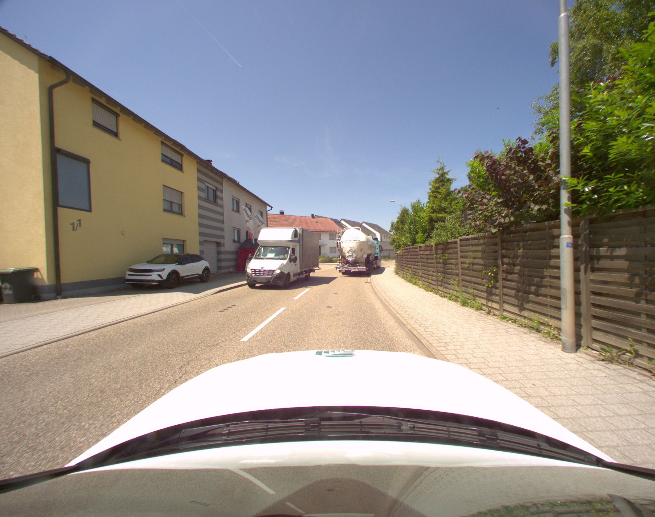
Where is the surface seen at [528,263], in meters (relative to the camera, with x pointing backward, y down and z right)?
(-4.38, 0.11, 3.50)

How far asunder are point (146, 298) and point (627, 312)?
1142 cm

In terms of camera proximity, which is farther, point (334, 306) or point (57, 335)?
point (334, 306)

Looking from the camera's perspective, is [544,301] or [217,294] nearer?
[544,301]

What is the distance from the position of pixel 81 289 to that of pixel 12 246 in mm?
2226

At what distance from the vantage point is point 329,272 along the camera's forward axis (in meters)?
24.3

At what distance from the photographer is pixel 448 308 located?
20.6 feet

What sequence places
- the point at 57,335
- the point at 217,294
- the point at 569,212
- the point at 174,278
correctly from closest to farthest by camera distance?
the point at 569,212, the point at 57,335, the point at 217,294, the point at 174,278

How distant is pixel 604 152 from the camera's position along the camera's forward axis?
252cm

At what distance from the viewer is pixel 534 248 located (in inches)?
169

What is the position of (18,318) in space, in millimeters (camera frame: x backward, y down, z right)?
(-5707, 1417, -7310)

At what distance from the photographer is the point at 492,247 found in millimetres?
5413

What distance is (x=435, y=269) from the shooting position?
28.9 ft

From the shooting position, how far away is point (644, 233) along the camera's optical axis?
106 inches

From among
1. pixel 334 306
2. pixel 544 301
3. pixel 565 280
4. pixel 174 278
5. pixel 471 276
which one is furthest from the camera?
pixel 174 278

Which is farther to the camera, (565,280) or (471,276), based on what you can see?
(471,276)

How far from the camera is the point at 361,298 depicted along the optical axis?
30.1 feet

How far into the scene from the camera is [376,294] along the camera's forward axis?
9.99m

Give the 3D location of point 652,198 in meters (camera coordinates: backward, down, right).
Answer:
(-2.59, -0.61, 3.38)

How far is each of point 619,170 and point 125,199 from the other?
1501cm

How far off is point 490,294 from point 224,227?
63.3ft

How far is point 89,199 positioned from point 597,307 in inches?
572

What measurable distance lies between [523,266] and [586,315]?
1.33 meters
